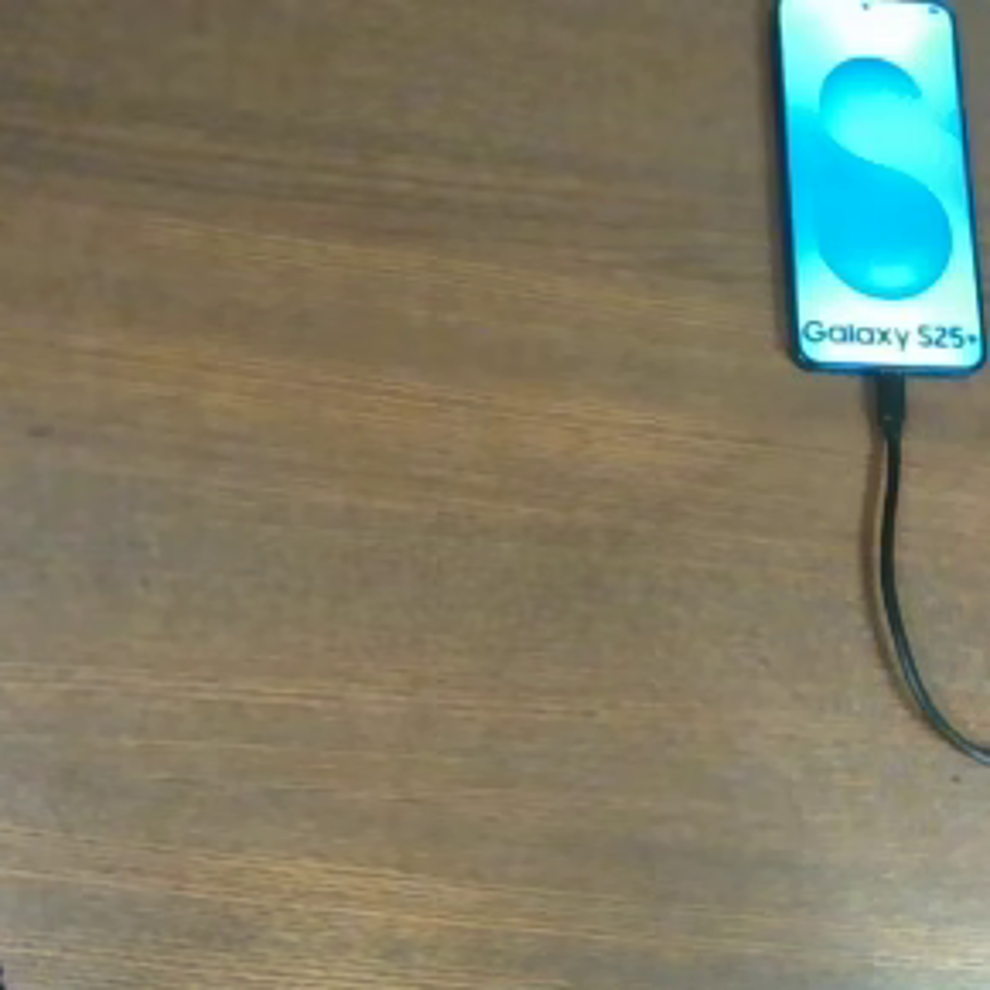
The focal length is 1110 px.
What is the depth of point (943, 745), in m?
0.399
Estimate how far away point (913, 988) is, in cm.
38.2
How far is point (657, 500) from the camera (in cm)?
39.9
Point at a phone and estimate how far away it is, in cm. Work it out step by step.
Pixel: (875, 138)
Endpoints: (787, 192), (971, 182)
Size in pixels = sqrt((971 - 787)^2 + (192 - 182)^2) = 184 px
Actual size ≈ 7.5 cm
Depth = focal length * actual size / size in pixels = 1110 * 7.5 / 184 = 45.2 cm
